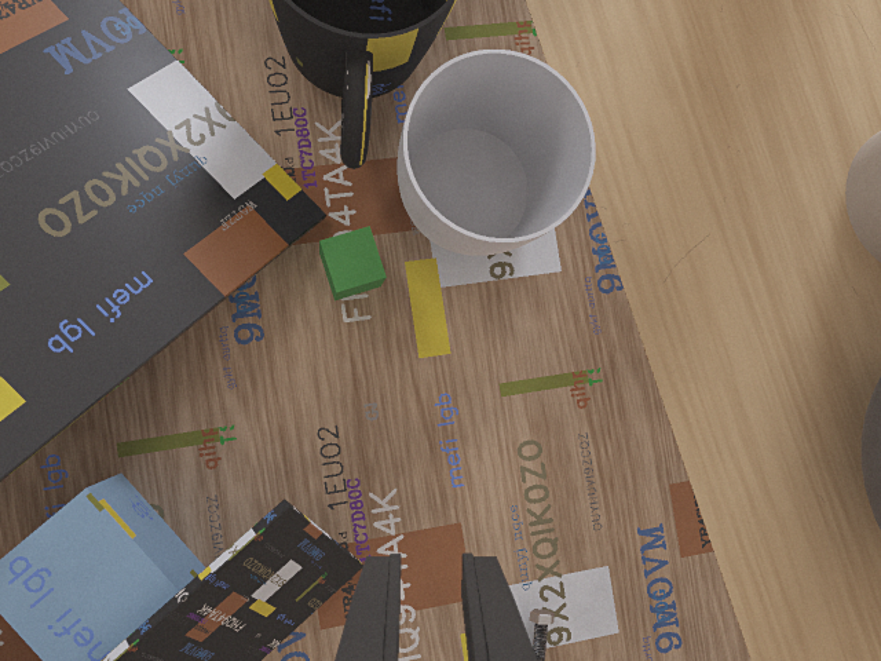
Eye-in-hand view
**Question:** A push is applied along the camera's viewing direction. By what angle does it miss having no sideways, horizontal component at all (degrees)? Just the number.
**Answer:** 10

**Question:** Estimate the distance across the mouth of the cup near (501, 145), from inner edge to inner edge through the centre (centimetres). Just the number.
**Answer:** 6.8

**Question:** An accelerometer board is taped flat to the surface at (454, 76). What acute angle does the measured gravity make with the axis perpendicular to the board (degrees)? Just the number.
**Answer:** 89

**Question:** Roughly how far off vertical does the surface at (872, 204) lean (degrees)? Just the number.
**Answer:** 6

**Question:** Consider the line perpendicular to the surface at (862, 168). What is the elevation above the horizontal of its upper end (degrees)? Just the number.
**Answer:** 7

